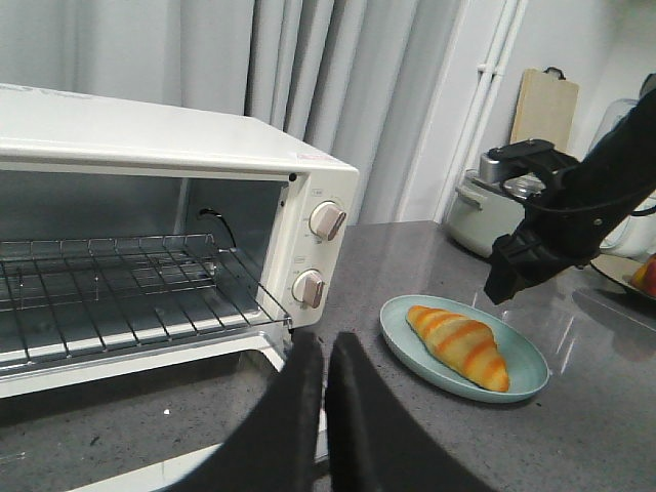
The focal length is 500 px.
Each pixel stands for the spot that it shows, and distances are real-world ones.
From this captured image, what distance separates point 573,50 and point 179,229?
1041mm

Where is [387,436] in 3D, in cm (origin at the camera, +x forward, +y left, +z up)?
(7.3, -0.8, -3.0)

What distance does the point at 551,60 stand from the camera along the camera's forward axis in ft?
3.834

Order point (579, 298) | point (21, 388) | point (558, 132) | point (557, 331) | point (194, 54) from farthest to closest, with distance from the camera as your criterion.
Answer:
point (558, 132) > point (579, 298) > point (557, 331) > point (194, 54) > point (21, 388)

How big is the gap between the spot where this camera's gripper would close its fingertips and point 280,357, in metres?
0.356

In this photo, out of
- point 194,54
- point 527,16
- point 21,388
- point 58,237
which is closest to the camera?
point 21,388

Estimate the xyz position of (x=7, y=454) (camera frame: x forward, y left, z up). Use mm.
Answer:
(340, 215, -153)

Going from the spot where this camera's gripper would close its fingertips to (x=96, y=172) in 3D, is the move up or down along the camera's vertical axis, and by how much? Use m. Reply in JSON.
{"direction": "up", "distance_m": 0.069}

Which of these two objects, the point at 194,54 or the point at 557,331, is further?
the point at 557,331

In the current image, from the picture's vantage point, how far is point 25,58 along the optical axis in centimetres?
55.5

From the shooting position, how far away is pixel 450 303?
27.23 inches

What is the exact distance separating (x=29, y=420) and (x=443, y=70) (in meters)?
0.899

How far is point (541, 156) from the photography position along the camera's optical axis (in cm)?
47.2

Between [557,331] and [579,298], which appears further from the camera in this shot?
[579,298]

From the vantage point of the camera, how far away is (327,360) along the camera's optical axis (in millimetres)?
511

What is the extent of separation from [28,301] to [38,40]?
0.299 m

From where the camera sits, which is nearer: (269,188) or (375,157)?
(269,188)

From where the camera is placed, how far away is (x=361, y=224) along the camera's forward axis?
1002 mm

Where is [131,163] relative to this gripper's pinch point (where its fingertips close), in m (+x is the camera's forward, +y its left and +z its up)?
(0.237, 0.137, 0.076)

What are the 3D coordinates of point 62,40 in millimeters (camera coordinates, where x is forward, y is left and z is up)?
(584, 305, 212)

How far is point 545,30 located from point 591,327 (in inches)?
26.40

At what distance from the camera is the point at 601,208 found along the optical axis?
16.42 inches

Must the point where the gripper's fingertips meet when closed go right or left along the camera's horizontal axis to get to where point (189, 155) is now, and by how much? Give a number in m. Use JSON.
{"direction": "left", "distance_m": 0.104}

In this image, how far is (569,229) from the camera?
0.441 m

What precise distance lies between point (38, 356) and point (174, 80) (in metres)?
0.404

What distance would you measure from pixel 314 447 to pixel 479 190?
0.927 m

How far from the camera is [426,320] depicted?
619mm
